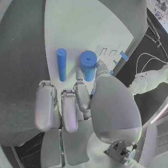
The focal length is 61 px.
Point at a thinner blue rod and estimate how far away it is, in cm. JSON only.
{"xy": [61, 64], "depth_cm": 7.8}
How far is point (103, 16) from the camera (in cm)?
8.0
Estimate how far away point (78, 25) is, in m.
0.069
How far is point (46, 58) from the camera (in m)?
0.070
